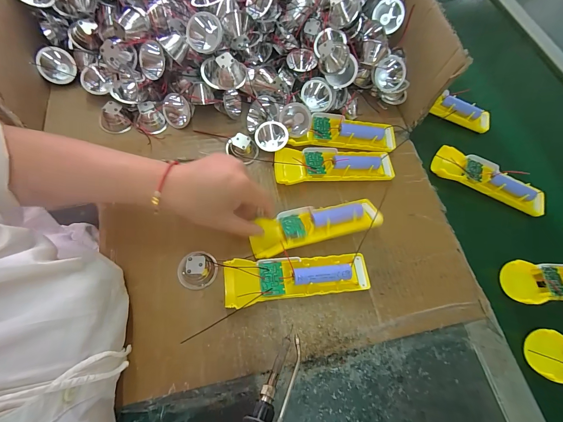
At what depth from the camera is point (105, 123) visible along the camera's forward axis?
14.11 inches

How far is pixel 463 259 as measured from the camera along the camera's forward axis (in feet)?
1.103

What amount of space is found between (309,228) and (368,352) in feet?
0.483

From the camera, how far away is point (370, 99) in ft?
1.413

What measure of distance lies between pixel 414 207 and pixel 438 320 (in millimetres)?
137

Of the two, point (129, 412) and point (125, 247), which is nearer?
point (129, 412)

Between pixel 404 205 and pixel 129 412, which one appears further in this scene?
pixel 404 205

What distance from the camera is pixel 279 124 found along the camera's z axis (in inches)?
14.45

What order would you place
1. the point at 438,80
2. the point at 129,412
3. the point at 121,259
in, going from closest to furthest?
the point at 129,412
the point at 121,259
the point at 438,80

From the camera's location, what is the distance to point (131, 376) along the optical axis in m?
0.270

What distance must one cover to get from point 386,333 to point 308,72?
1.146ft

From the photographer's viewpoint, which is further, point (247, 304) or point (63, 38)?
point (63, 38)

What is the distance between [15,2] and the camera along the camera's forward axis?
317 millimetres

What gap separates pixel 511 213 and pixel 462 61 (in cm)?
23.3

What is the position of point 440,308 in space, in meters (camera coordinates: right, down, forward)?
(0.180, 0.110, 0.311)

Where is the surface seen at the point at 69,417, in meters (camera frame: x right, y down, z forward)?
(-0.140, 0.136, 0.182)

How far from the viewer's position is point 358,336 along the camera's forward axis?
0.300 metres

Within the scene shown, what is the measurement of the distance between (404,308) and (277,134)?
26.6 cm

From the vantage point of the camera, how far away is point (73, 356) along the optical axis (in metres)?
0.196

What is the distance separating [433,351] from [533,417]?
0.101m

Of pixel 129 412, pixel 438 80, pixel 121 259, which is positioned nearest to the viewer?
pixel 129 412

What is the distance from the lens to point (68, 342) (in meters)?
0.196

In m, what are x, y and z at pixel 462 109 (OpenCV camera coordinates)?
(0.277, -0.155, 0.422)
